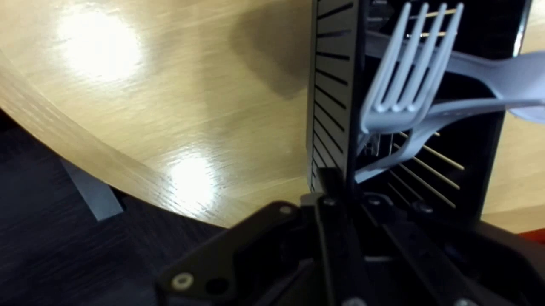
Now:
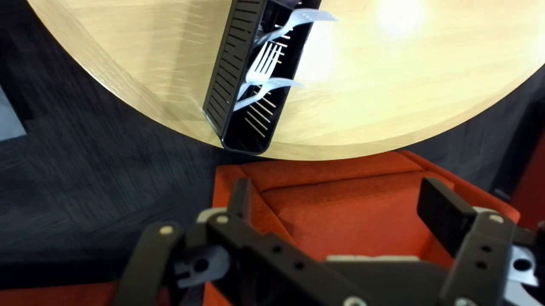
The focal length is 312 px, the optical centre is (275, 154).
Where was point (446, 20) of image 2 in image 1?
out of view
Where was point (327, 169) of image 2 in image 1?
hidden
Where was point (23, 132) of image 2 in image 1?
[121, 209]
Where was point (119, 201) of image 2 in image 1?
hidden
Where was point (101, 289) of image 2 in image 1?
out of view
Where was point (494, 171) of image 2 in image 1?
out of view
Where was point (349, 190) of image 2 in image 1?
hidden
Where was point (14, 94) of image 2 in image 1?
hidden
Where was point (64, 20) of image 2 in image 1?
[10, 93]
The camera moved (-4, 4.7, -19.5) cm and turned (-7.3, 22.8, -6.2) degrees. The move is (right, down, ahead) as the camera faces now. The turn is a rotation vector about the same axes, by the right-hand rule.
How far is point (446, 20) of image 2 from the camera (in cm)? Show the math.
In image 1: out of view, so can't triangulate
Depth ≈ 55.8 cm
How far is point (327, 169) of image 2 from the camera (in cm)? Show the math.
In image 1: hidden, so can't triangulate
Depth ≈ 89.9 cm
